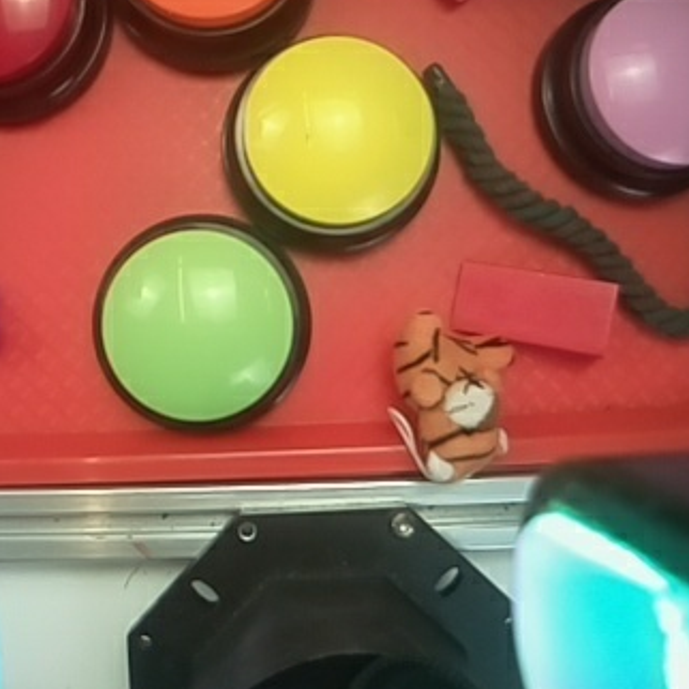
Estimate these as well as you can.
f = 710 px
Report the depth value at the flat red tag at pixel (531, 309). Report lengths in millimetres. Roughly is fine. 283
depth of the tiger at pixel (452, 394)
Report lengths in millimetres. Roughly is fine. 257
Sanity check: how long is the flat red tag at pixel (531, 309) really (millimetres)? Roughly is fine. 62
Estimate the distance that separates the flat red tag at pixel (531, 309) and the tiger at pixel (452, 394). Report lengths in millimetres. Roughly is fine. 57
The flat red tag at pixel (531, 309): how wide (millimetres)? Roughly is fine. 30
